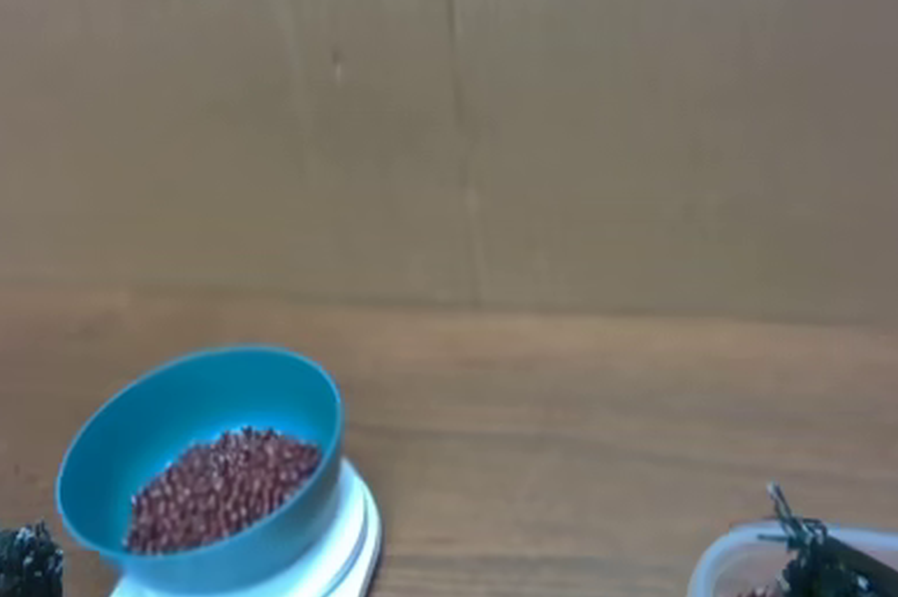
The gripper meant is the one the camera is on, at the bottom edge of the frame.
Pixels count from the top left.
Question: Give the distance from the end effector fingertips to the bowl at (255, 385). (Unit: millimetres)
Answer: 434

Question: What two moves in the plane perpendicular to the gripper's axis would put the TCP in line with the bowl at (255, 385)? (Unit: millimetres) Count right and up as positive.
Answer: -119, -196

